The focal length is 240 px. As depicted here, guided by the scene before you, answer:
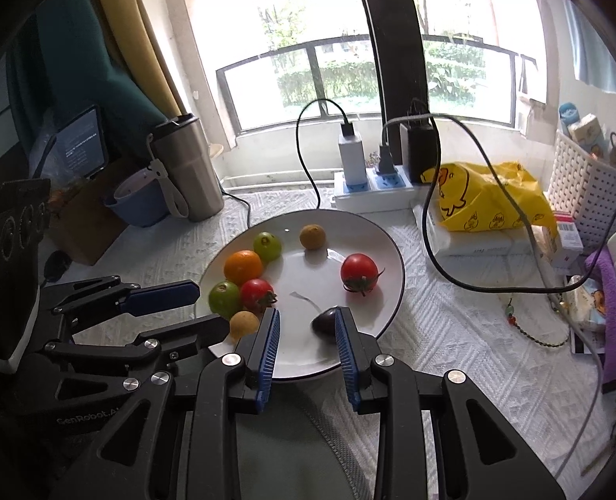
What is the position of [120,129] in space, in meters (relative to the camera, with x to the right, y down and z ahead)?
(-0.425, -0.274, 0.374)

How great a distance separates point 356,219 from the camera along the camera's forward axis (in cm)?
22.8

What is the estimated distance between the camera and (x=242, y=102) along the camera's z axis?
1.636 metres

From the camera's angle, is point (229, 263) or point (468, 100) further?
point (468, 100)

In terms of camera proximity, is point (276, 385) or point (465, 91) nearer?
point (276, 385)

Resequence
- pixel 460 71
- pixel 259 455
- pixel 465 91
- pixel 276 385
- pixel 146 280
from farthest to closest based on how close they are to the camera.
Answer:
pixel 465 91 → pixel 460 71 → pixel 146 280 → pixel 276 385 → pixel 259 455

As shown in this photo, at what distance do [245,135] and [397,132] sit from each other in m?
1.790

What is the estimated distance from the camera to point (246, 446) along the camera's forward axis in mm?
118

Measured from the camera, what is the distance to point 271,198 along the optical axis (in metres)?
0.357

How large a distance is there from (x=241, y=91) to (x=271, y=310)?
2003mm

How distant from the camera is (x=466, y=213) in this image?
0.561ft

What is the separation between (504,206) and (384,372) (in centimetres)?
18.5

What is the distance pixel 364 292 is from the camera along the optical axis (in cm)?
18.1

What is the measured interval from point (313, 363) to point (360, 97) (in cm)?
179.7

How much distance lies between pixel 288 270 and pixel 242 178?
6.425 ft

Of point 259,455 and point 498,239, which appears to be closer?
point 259,455

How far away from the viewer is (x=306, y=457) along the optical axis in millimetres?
108

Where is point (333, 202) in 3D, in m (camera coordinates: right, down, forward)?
(0.033, -0.061, 0.307)

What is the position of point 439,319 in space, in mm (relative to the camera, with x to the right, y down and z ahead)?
(101, 54, 161)

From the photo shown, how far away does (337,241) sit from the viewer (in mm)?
236

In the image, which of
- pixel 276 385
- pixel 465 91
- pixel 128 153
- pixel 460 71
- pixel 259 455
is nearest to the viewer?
pixel 259 455

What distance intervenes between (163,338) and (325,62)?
6.033ft

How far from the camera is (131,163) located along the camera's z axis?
405mm
